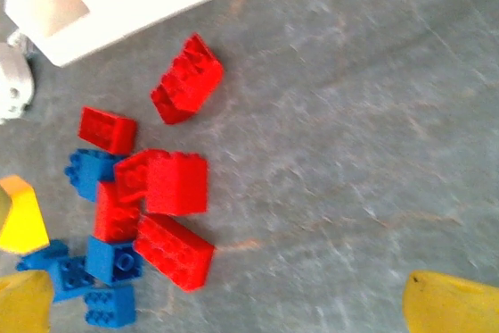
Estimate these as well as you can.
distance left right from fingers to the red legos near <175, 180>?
Left by 0.035 m.

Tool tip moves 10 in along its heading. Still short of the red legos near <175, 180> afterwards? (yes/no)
No.

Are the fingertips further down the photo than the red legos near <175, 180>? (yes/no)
Yes.

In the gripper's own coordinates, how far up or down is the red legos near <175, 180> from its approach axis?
Down by 0.044 m.

